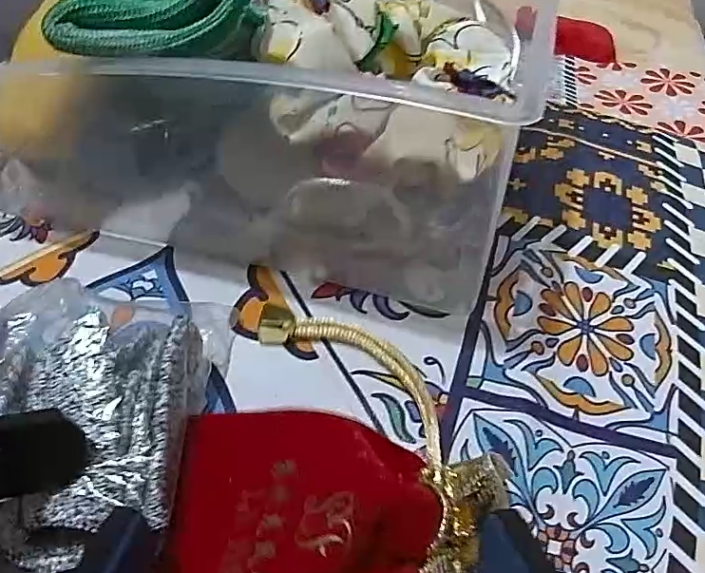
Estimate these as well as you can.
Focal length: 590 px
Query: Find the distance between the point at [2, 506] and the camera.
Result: 4.2in
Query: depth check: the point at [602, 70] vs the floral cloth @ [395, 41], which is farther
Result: the point at [602, 70]
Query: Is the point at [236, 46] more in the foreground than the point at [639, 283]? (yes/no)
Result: yes
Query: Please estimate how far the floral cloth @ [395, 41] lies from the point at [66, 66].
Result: 3.8in
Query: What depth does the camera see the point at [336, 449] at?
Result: 4.8in
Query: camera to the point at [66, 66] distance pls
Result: 5.5in
